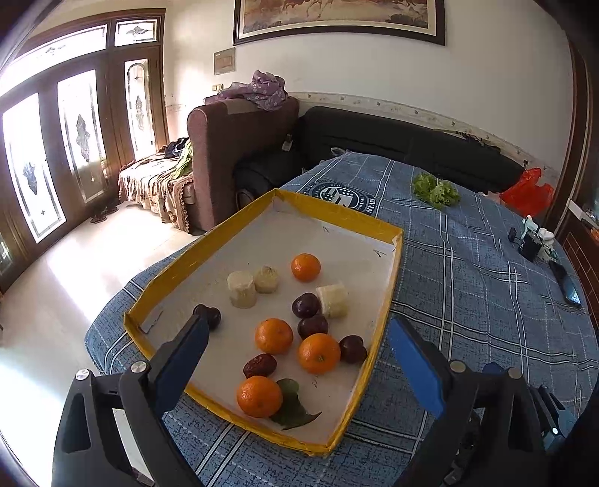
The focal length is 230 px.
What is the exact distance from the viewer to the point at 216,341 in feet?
0.69

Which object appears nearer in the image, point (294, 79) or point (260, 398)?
point (260, 398)

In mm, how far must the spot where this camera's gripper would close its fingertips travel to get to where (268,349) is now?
86

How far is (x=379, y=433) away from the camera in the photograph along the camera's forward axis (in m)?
0.15

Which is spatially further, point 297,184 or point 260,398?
point 297,184

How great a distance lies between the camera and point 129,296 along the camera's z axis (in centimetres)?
23.3

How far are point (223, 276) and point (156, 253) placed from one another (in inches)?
58.98

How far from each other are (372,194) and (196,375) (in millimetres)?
485

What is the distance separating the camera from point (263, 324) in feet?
0.66

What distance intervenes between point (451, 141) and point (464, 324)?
1.48 meters

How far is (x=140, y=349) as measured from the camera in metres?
0.15

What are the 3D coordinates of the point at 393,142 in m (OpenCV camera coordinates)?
(0.637, -0.735, 1.332)

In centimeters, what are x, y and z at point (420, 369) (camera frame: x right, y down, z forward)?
(4.7, 4.5, 7.1)

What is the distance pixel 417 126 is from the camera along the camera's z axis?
1.27 meters

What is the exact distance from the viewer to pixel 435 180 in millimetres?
547

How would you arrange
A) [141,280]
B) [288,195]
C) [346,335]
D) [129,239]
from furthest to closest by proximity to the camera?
[129,239], [288,195], [141,280], [346,335]

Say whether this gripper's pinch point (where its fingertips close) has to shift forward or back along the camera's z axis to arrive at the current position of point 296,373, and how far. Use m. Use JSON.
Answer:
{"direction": "forward", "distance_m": 0.061}

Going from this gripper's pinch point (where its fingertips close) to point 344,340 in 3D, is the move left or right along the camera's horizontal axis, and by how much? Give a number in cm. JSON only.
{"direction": "right", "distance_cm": 4.3}

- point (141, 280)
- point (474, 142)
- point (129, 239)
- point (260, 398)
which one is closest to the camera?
point (260, 398)

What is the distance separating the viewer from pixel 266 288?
26.1 cm

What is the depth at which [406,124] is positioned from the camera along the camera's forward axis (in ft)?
4.23

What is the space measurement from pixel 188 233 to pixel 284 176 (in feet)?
2.84

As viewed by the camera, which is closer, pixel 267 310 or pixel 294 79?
pixel 267 310

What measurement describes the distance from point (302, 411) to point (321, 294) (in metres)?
0.12

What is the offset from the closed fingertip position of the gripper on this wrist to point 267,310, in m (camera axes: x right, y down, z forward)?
(-0.034, 0.030, 0.116)

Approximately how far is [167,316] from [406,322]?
239mm

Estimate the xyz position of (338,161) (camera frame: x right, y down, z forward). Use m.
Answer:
(0.120, -0.271, 0.643)
